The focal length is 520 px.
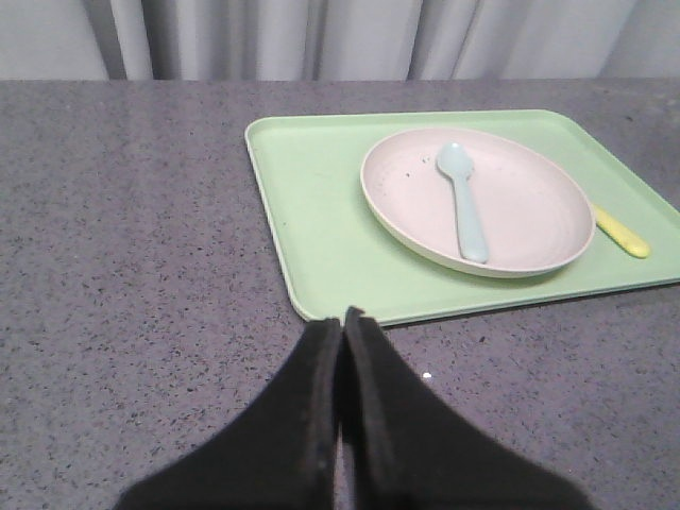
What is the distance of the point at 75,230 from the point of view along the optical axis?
0.392 m

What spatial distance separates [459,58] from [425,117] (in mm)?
160

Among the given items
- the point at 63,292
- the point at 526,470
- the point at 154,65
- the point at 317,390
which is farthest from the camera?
the point at 154,65

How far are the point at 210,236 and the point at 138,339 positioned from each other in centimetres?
10.4

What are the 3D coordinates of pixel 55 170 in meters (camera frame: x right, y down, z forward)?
(-0.239, -0.051, 0.440)

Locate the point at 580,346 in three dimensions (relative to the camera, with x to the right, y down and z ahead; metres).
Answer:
(0.168, 0.081, 0.368)

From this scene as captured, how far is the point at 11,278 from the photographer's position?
34.9 centimetres

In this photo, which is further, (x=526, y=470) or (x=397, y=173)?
(x=397, y=173)

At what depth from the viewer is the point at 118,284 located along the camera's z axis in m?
0.358

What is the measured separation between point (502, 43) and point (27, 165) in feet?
1.878

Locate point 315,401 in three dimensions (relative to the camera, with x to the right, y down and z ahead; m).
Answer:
(-0.004, 0.026, 0.081)

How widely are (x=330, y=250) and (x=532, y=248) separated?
167 mm

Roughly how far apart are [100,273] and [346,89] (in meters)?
0.376

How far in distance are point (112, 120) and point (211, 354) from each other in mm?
297

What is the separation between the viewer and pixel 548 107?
66.0 centimetres

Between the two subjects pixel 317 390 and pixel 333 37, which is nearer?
pixel 317 390

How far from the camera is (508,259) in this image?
41.6cm

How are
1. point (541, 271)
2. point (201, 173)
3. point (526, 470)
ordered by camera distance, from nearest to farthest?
point (526, 470) < point (541, 271) < point (201, 173)

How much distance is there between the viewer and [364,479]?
0.237ft

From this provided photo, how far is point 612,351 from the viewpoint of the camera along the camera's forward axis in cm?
36.9

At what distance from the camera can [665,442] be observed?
1.045 feet

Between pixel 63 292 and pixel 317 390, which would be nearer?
pixel 317 390

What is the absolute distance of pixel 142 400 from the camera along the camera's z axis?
0.974 feet
